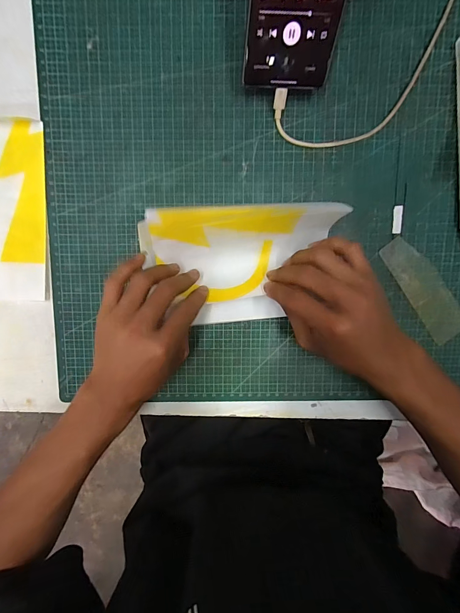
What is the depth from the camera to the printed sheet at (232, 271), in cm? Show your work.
Edge pixels: (138, 222), (345, 216)
Real span parallel to the image plane ≈ 19.6 cm
Span in pixels = sqrt((345 - 138)^2 + (222 - 216)^2) = 207 px
Focal length ≈ 320 px
Distance = focal length * real span / span in pixels = 320 * 19.6 / 207 = 30.3 cm
